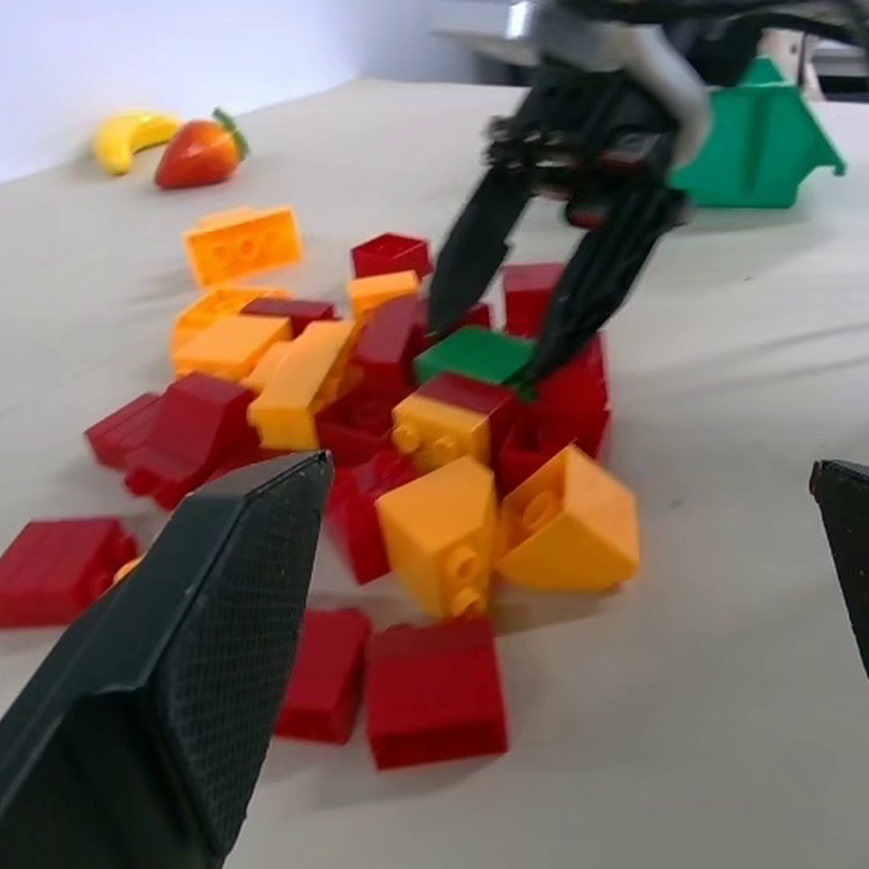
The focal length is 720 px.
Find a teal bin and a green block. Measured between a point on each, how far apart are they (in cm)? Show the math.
Teal bin: at (766, 143), depth: about 43.7 cm
Green block: at (480, 353), depth: about 24.9 cm
Gap in the image plane: about 22.4 cm
Depth gap = 43.7 - 24.9 = 18.8 cm
Total distance = sqrt(gap in the image plane^2 + depth gap^2) = sqrt(22.4^2 + 18.8^2) = 29.2 cm
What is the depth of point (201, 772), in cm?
6.3
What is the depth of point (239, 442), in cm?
24.1
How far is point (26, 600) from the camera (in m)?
0.19
